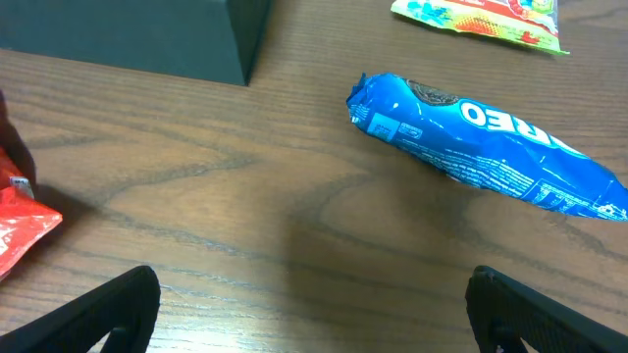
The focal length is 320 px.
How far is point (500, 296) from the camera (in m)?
0.079
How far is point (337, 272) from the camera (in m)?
0.197
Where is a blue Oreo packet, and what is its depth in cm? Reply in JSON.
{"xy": [489, 148], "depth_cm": 19.1}
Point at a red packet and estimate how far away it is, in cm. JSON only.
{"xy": [29, 220], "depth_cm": 17.1}
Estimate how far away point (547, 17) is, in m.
0.254
